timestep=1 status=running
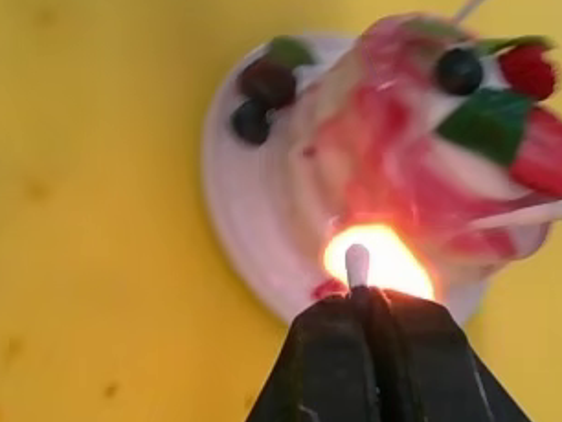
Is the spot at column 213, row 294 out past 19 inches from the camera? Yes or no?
No.
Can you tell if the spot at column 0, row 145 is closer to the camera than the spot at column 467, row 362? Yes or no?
No.
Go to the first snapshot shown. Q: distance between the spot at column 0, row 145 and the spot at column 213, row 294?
Approximately 3.0 inches.
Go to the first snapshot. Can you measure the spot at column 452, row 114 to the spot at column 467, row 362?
Approximately 5.2 inches.
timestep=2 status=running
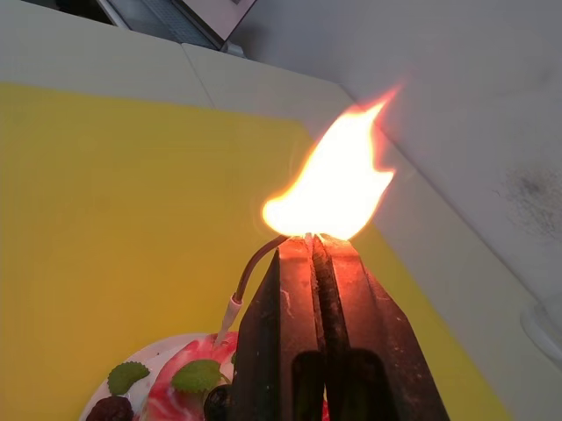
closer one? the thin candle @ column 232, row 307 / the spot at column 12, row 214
The thin candle @ column 232, row 307.
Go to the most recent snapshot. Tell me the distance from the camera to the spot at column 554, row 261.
Approximately 19.5 inches.
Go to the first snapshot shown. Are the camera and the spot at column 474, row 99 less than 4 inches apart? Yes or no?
No.
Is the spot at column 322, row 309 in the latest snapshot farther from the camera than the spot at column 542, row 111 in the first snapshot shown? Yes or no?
No.
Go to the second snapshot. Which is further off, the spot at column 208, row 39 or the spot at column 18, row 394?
The spot at column 208, row 39.
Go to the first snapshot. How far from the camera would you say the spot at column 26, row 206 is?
Approximately 8.2 inches.
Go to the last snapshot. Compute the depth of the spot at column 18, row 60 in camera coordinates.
Approximately 13.9 inches.
